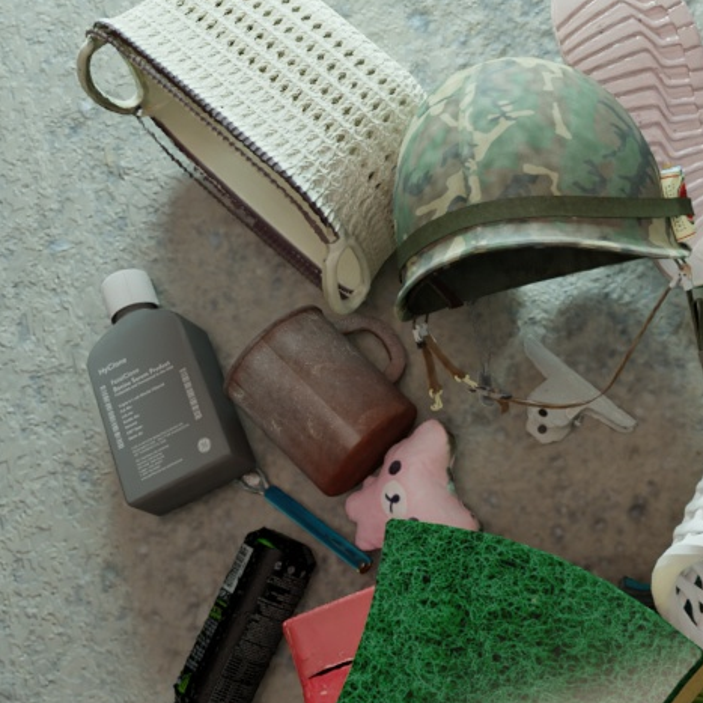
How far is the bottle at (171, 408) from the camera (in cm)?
98.8
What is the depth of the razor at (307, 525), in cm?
97.7
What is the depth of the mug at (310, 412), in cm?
96.5
